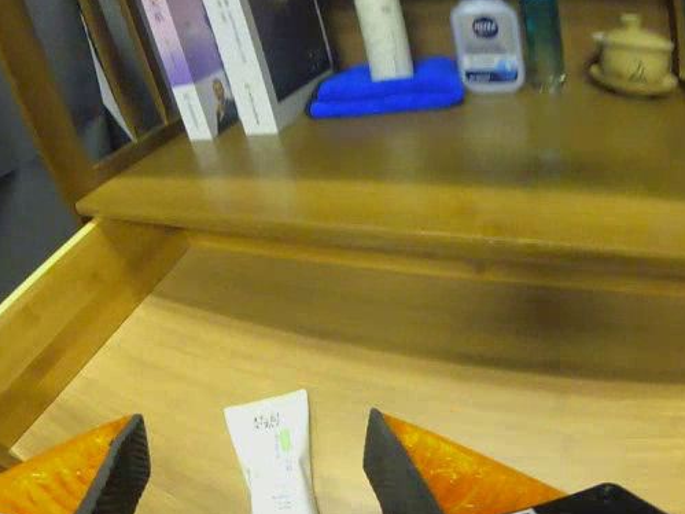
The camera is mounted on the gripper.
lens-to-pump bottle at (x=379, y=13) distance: 0.36 m
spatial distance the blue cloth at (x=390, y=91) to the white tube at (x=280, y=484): 0.35 m
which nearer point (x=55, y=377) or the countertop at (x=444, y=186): The countertop at (x=444, y=186)
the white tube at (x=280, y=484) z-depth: 0.22 m
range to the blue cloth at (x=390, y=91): 0.37 m
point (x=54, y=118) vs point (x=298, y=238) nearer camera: Point (x=298, y=238)
